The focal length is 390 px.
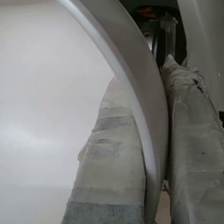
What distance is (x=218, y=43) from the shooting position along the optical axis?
0.676m

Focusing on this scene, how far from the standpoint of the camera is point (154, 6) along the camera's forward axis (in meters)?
0.698

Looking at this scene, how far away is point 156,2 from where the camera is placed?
0.681 meters

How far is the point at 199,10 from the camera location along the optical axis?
0.646m
